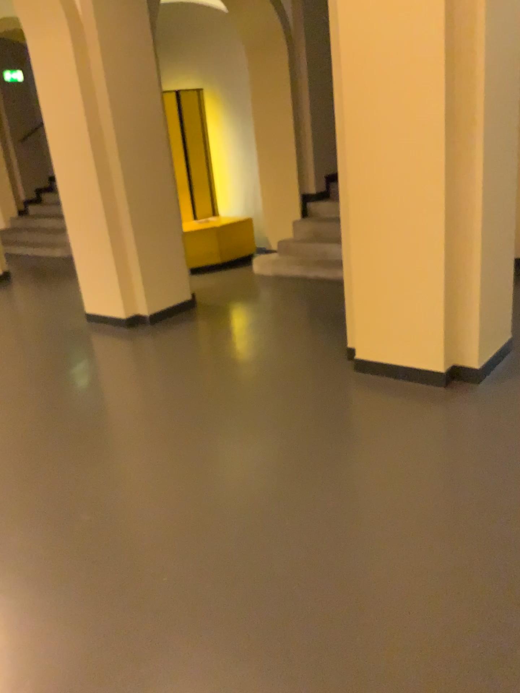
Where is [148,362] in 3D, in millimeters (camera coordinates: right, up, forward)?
(-753, -164, 4004)

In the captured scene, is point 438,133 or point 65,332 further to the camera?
point 65,332

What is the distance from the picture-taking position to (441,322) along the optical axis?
3064mm

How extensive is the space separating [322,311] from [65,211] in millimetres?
2294

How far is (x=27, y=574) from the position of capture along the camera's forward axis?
2113mm

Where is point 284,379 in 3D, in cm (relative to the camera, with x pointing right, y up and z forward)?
(15, -24, 353)

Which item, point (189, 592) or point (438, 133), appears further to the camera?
point (438, 133)

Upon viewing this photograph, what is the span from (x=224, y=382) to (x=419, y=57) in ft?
6.69

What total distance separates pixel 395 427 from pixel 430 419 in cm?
19

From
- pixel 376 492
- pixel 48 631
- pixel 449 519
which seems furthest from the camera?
pixel 376 492

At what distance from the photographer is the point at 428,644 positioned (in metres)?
1.65

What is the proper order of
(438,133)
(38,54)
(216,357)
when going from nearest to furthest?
1. (438,133)
2. (216,357)
3. (38,54)

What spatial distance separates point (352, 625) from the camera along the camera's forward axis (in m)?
1.74

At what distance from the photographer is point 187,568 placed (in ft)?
6.71

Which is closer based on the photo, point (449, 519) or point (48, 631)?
point (48, 631)

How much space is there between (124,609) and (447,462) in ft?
4.65

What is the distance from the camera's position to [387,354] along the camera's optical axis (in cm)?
336

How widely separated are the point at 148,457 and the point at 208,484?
16.4 inches

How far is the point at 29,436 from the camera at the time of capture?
10.4 ft

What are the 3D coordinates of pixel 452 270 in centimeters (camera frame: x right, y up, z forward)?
(100, 35, 301)

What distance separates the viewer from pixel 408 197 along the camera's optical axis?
296 cm

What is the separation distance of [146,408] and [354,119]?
76.1 inches

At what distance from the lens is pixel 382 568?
76.7 inches
